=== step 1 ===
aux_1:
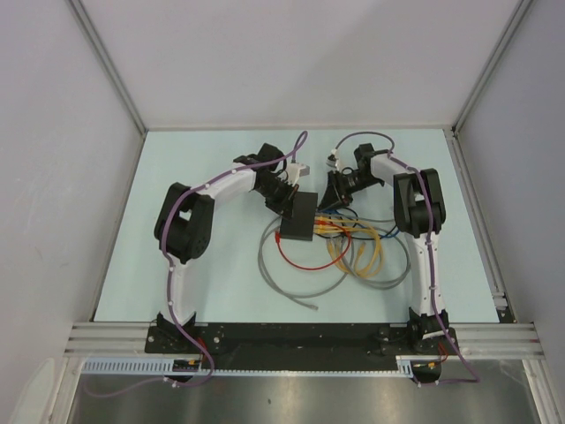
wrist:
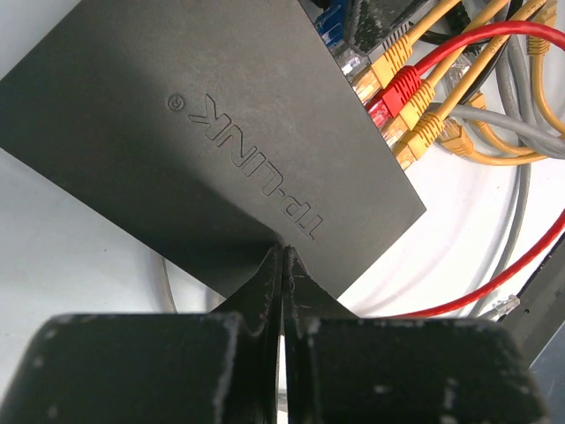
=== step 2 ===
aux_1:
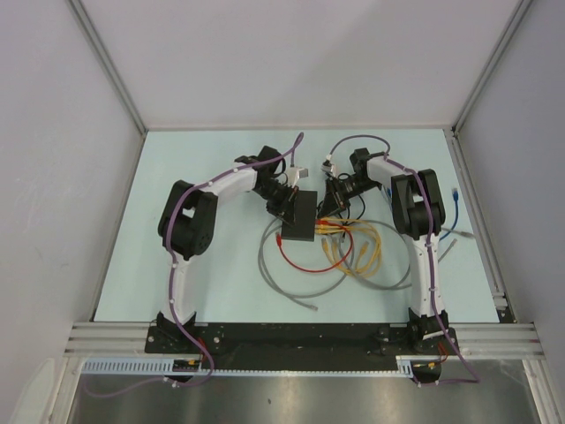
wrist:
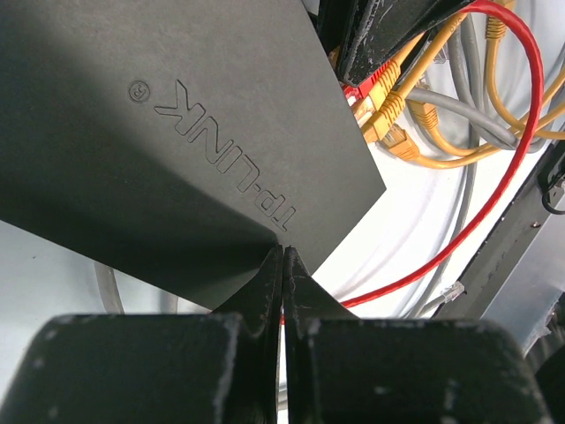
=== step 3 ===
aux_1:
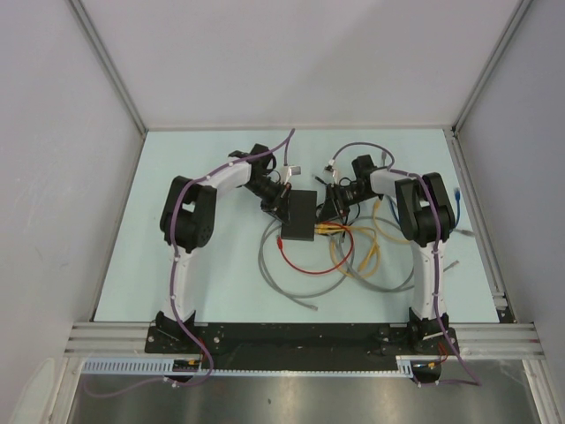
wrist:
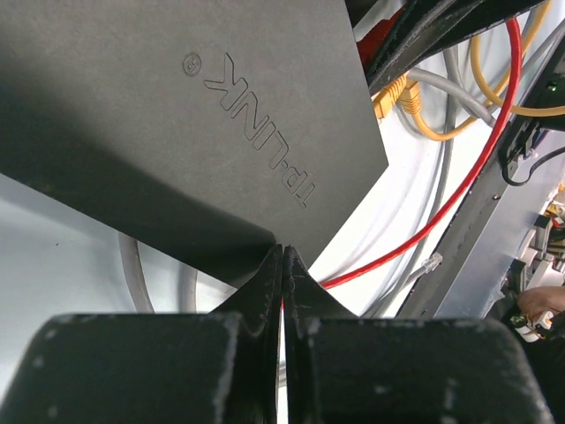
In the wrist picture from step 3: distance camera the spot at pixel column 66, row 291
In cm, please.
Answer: It's 13.0 cm away.
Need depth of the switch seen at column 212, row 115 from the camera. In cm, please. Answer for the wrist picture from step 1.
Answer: It's 12.2 cm away.
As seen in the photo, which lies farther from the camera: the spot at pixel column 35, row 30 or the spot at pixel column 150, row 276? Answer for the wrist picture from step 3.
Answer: It's the spot at pixel column 150, row 276.
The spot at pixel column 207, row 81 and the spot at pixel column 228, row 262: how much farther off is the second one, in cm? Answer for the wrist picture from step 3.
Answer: by 4.4 cm
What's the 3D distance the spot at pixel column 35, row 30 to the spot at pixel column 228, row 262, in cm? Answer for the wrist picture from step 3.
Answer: Roughly 9.7 cm.
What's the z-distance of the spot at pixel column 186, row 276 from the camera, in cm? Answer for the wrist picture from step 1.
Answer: About 17.8 cm from the camera.
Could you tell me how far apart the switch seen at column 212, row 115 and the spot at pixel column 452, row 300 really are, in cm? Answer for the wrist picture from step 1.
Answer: I get 26.3 cm.
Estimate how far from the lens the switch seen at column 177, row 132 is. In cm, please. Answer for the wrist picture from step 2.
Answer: I'd estimate 10.4 cm.
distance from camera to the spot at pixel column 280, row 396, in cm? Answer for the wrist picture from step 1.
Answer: Maybe 8.1 cm.
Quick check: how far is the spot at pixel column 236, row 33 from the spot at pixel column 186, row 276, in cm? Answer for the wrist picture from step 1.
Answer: It's about 11.7 cm.
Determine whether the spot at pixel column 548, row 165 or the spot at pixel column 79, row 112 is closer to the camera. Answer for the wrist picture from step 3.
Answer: The spot at pixel column 79, row 112 sits closer.
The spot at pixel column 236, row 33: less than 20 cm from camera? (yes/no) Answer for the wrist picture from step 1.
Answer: Yes.
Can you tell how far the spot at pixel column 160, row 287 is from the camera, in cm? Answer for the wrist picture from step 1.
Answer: Depth: 17.1 cm.
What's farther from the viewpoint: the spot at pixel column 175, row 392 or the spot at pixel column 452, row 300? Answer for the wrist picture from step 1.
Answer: The spot at pixel column 452, row 300, I'd say.
